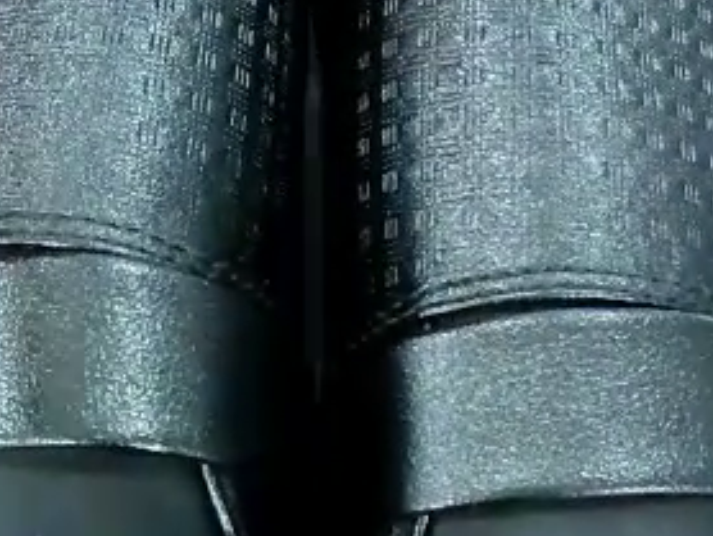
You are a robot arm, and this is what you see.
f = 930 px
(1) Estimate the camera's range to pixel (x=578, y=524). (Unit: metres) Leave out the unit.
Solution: 0.095
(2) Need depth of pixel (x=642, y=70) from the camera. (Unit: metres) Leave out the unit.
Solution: 0.107
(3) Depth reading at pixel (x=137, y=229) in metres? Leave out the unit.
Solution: 0.104
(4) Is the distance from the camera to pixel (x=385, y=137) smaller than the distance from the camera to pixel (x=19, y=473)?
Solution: no
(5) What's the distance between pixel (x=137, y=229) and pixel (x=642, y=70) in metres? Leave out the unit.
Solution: 0.063
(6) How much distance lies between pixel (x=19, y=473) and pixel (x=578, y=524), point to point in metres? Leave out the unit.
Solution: 0.061
